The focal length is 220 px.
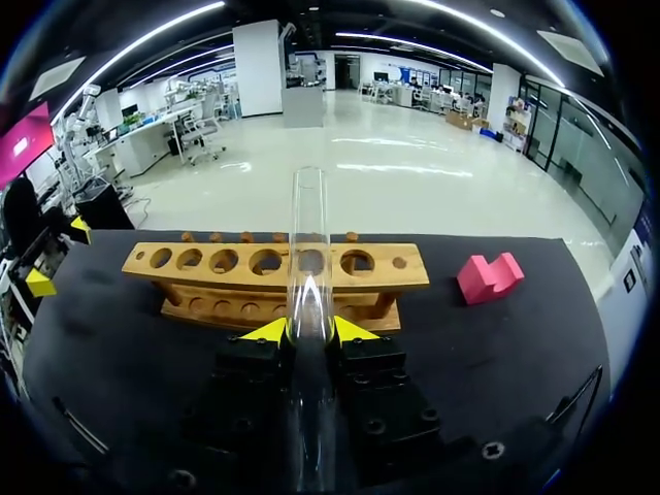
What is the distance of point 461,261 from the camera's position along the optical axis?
24.1 cm

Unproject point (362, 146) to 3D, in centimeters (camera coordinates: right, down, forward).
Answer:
(61.3, -126.0, 270.6)

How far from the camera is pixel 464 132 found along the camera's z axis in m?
3.881

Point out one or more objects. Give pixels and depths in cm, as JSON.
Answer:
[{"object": "pink block", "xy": [490, 276], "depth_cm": 17.5}]

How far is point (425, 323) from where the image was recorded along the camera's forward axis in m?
0.185

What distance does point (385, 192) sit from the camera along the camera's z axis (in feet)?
6.211

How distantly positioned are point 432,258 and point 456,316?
8.3cm

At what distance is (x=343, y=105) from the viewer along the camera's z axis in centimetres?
448.1

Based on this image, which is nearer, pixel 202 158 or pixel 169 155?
pixel 202 158

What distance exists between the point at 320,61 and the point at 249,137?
3.720m

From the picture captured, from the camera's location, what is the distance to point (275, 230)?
151.2 cm

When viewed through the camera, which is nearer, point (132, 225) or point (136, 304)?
point (136, 304)

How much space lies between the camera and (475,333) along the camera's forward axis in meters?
0.168

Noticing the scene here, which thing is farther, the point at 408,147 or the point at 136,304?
the point at 408,147

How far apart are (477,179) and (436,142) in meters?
1.188

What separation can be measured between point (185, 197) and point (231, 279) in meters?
2.219

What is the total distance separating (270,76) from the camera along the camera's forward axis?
362.5 centimetres

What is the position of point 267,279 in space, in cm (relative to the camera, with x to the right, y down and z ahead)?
(-3.0, 2.4, 12.8)
